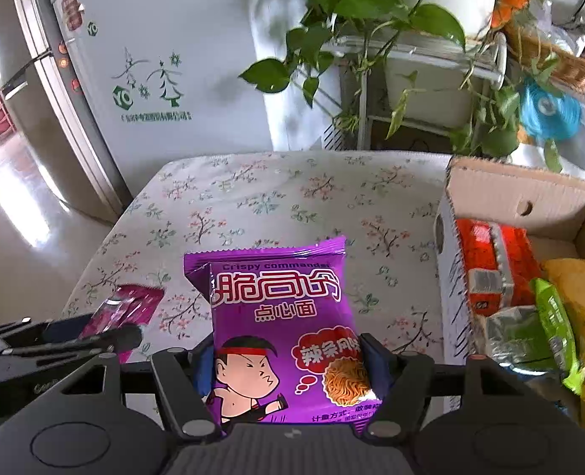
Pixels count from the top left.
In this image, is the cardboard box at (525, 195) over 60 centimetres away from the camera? No.
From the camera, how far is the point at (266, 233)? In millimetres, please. 330 millimetres, roughly.
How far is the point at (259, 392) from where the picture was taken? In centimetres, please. I'd estimate 9.9 centimetres.
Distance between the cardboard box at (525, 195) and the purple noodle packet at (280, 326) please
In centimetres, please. Somewhere around 27.3 centimetres.
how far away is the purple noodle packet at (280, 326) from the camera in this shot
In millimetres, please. It's 116 millimetres away.
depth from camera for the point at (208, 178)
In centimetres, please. Depth: 43.1 centimetres.
